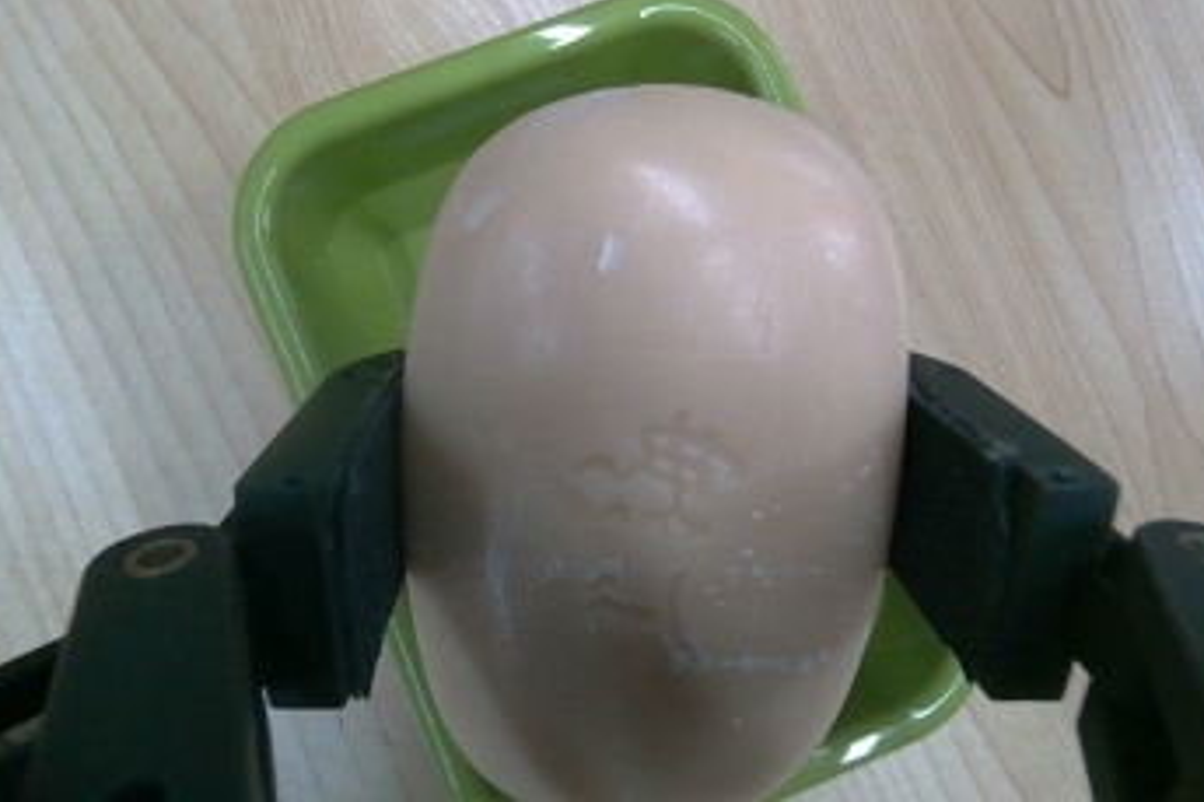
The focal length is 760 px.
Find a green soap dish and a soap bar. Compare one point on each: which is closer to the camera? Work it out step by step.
Green soap dish: at (355, 169), depth ≈ 12.7 cm
Soap bar: at (656, 379), depth ≈ 7.4 cm
Compare the depths: 7.4 < 12.7
Closer to the camera: soap bar
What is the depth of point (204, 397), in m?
0.151
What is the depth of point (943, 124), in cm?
16.1
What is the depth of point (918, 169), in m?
0.160
